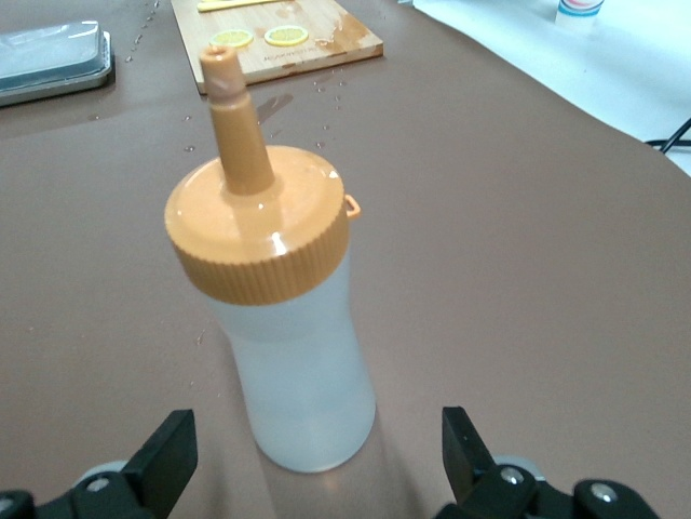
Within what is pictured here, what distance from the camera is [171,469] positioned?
0.415 ft

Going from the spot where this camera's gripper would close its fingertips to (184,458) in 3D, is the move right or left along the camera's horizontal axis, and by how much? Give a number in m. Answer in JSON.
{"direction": "left", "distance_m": 0.044}

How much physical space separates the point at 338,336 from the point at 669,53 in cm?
61.9

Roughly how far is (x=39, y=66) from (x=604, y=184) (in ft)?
2.02

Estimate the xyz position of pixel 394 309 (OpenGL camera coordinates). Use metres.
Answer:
(0.031, -0.033, -0.281)

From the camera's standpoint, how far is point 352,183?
37.3 centimetres

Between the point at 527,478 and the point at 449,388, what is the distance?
5.66 inches

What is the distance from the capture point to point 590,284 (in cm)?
28.7

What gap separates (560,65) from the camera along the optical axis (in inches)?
20.30

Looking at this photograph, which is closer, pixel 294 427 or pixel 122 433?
pixel 294 427

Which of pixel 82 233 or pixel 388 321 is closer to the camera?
pixel 388 321

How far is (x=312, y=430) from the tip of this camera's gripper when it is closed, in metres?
0.03

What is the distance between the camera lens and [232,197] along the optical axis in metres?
0.11

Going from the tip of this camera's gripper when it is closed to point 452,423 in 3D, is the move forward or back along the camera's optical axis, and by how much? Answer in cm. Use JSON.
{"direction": "back", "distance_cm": 3.0}

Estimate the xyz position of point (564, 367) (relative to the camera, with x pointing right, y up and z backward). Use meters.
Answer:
(0.129, -0.063, -0.248)

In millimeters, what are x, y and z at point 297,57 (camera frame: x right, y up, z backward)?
(-63, 252, -516)

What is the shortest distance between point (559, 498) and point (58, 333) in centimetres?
30.7

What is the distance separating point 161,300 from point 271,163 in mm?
214

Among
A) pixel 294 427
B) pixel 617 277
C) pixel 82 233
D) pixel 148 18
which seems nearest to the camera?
pixel 294 427

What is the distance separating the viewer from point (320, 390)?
0.554ft

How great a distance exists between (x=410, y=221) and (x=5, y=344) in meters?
0.30

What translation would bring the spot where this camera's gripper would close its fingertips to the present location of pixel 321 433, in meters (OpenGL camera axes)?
(-0.002, -0.019, -0.028)

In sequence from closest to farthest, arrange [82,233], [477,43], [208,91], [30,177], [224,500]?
[208,91] < [224,500] < [82,233] < [30,177] < [477,43]

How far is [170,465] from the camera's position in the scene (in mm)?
126

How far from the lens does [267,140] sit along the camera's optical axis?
426mm

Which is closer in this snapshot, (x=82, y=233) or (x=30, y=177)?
(x=82, y=233)

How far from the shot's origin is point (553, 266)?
299mm
